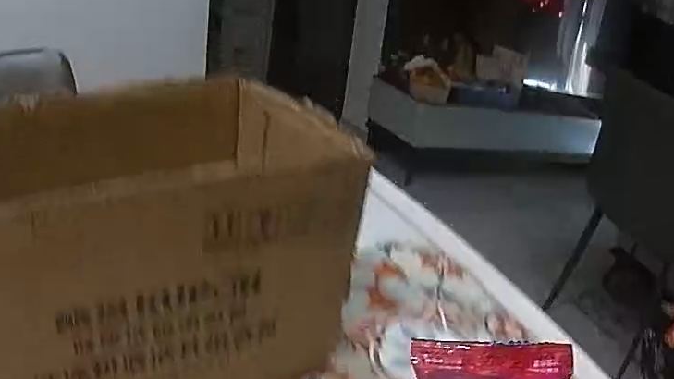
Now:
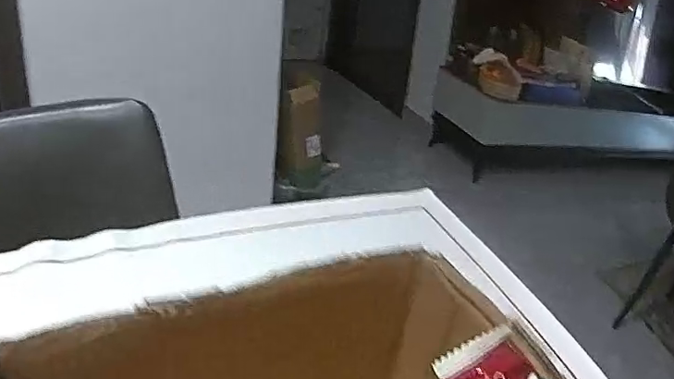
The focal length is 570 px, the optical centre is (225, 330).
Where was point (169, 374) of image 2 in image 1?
[32, 163]
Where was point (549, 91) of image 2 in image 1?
[479, 94]
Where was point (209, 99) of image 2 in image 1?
hidden
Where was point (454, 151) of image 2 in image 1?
[388, 157]
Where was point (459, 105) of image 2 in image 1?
[392, 111]
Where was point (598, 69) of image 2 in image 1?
[530, 76]
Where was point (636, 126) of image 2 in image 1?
[567, 129]
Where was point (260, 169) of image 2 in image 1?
hidden
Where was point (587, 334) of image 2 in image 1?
hidden
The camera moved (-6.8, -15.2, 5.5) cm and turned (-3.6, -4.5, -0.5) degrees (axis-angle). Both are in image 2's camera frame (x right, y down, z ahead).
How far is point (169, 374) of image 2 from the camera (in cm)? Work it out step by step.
Same point in image 1: (32, 163)
Lens distortion: too large to triangulate
Estimated depth ≈ 28.6 cm
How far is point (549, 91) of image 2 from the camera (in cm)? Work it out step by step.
Same point in image 1: (479, 94)
Lens distortion: too large to triangulate
Estimated depth ≈ 196.9 cm
